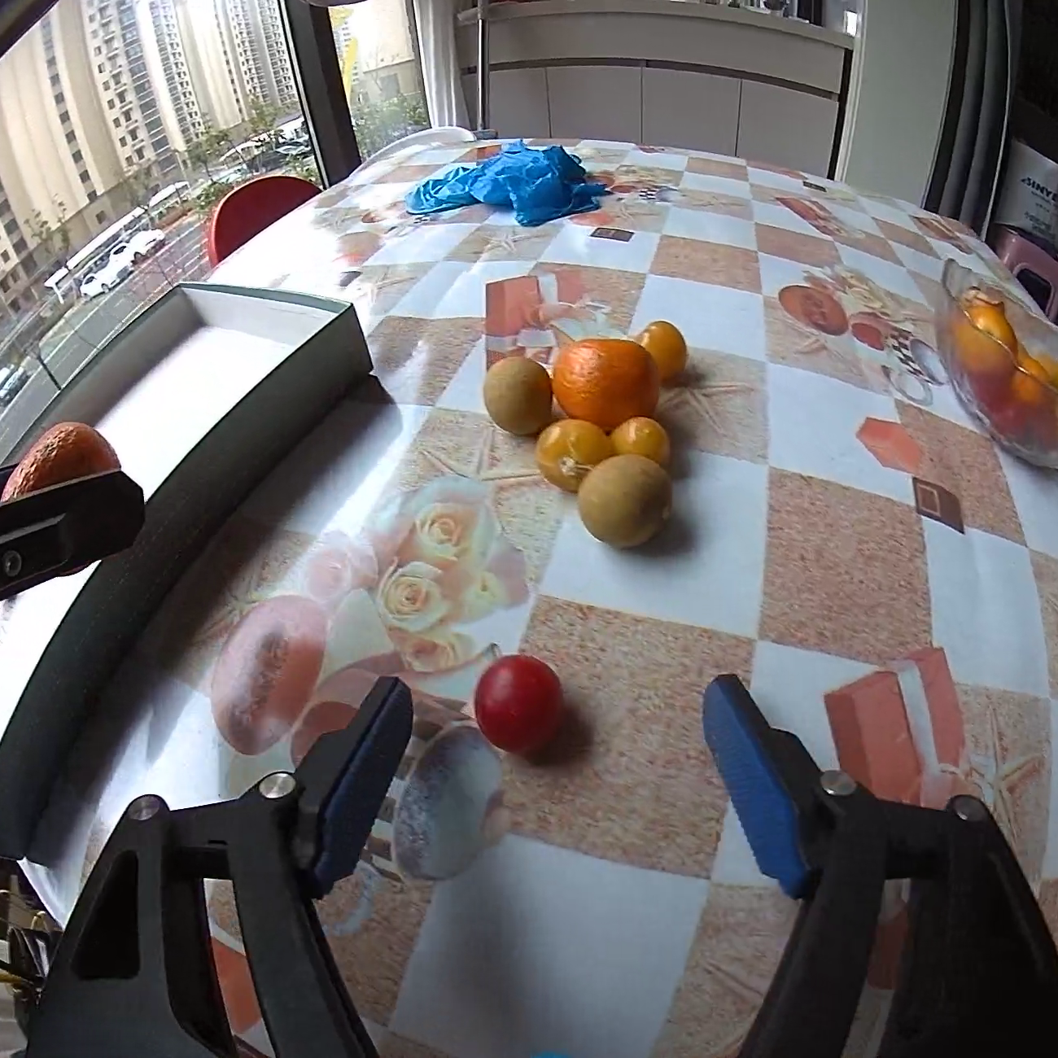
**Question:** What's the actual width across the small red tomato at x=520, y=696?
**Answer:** about 2 centimeters

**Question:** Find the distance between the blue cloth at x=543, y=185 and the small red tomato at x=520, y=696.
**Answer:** about 34 centimeters

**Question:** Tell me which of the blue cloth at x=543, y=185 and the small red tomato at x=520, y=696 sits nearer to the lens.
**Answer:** the small red tomato

